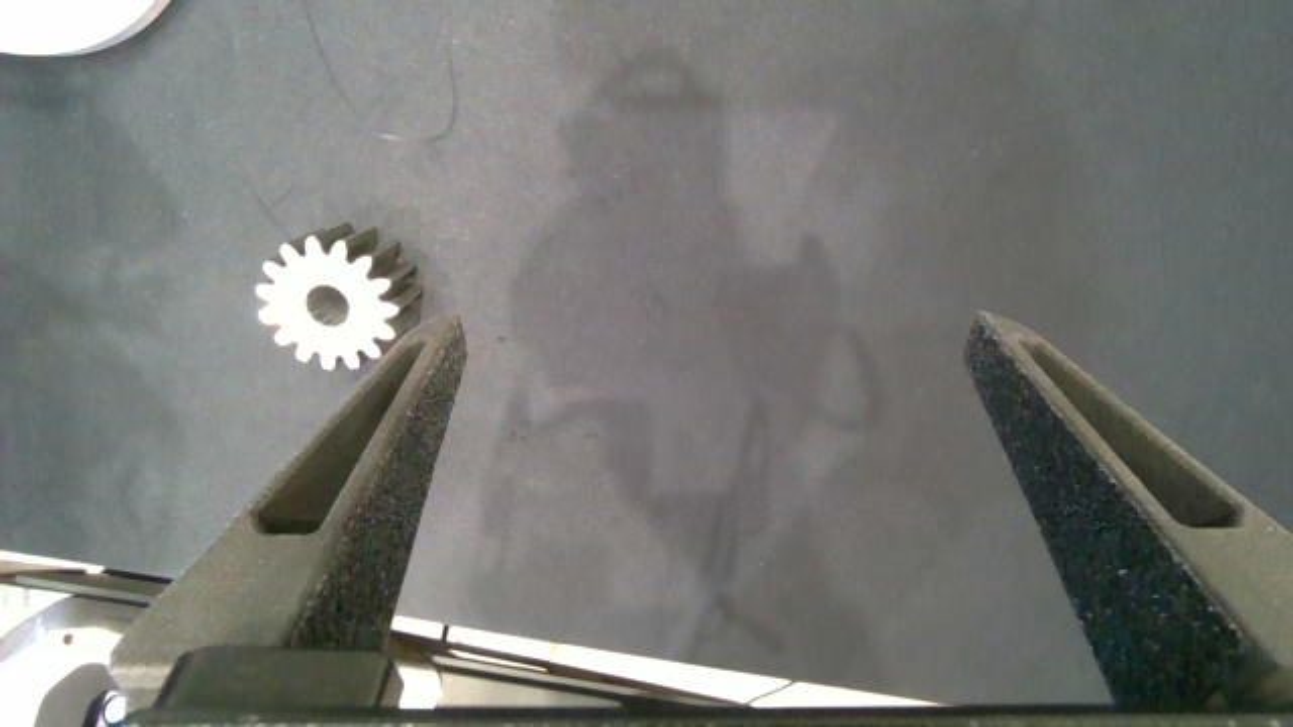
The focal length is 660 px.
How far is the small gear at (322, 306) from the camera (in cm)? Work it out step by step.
Real size ~ 5.6 cm
Edges: (280, 344), (395, 242)
Apparent size = sqrt((395 - 280)**2 + (344 - 242)**2) = 154 px
Depth = focal length * real size / apparent size = 660 * 5.6 / 154 = 24.0 cm
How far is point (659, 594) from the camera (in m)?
0.325
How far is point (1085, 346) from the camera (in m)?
0.280
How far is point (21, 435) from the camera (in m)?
0.287
